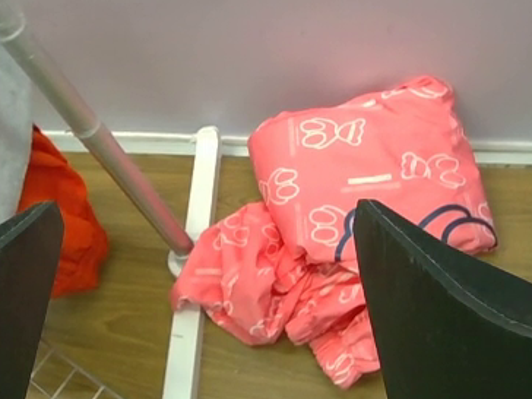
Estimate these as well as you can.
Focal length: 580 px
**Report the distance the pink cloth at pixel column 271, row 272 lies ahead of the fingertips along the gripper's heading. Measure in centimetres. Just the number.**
18.0

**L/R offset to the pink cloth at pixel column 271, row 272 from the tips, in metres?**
right: 0.050

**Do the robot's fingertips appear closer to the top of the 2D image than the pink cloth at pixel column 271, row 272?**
yes

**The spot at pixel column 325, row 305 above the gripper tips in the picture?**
no

